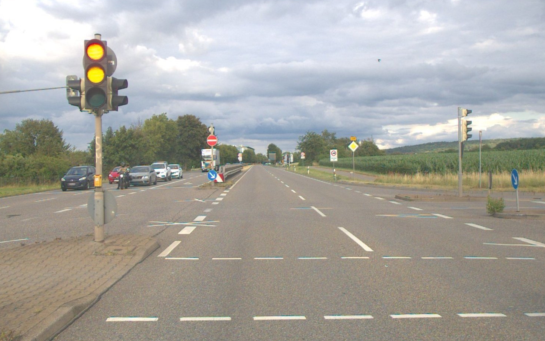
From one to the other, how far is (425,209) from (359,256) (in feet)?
37.4

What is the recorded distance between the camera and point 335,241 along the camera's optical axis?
462 inches

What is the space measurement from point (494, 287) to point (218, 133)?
92.4ft

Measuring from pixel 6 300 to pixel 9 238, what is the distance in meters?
6.63

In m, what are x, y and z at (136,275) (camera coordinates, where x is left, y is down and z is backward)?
(1.83, 1.35, -8.08)

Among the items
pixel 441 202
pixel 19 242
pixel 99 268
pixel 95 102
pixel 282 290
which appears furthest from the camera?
pixel 441 202

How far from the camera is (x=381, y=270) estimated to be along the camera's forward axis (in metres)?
8.66

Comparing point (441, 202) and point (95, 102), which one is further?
point (441, 202)

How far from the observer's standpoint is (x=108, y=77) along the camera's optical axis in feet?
34.0

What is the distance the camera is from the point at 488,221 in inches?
638

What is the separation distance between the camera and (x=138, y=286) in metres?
7.43

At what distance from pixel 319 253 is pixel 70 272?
4084 millimetres

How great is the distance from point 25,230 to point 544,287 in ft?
38.1

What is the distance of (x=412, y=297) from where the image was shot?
698 cm

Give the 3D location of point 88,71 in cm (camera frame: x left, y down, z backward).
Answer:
(307, -157, -995)

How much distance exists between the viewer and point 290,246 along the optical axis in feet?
36.0

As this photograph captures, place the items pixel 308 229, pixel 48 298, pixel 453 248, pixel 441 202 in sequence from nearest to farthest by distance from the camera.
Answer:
1. pixel 48 298
2. pixel 453 248
3. pixel 308 229
4. pixel 441 202

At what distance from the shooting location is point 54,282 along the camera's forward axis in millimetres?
7680

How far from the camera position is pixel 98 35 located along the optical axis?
34.2 feet

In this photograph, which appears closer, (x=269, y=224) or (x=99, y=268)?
(x=99, y=268)

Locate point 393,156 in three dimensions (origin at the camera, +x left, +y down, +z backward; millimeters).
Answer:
(-15347, -1709, -75752)

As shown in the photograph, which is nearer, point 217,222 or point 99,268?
point 99,268

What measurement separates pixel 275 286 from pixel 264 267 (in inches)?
50.0
